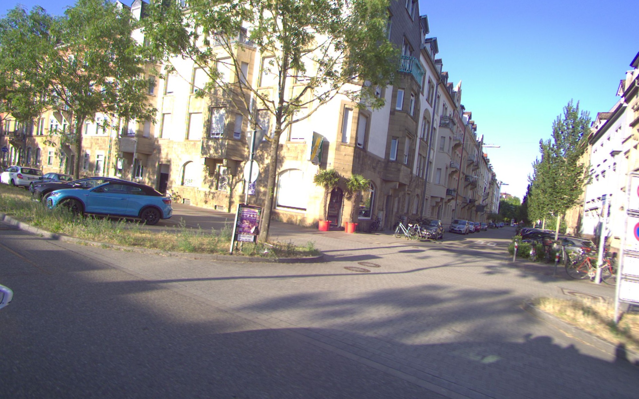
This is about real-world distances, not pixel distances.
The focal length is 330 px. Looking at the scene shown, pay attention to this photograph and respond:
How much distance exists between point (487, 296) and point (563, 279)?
5.89m

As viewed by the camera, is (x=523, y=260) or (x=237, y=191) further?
(x=237, y=191)

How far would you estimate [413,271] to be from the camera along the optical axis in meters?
10.6

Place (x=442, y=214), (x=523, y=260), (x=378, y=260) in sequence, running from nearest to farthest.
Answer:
1. (x=378, y=260)
2. (x=523, y=260)
3. (x=442, y=214)

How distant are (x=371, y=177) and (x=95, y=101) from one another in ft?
51.5

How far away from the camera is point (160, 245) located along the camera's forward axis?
7837mm

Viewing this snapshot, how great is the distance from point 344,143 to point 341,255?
9031 mm

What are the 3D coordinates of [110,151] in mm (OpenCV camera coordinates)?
(-20388, -5331, 31817)

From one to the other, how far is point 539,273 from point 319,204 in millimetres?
11219

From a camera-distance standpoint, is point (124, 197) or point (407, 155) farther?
point (407, 155)

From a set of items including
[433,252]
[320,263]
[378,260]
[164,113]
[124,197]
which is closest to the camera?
[320,263]

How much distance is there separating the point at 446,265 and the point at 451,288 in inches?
150

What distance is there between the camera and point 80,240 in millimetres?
7416

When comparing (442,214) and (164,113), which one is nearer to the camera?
(164,113)

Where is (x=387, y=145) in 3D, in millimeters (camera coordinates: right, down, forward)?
(4788, -4318, 23510)

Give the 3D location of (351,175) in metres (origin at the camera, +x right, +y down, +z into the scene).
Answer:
(1.78, -1.86, 19.32)

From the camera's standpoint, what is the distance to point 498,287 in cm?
938

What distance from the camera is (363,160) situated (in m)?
20.5

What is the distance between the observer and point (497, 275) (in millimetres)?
11208

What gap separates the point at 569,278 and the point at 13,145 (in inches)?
2356

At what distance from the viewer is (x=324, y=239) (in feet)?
52.1

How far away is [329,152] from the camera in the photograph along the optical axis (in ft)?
62.9

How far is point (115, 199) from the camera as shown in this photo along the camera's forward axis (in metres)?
12.6
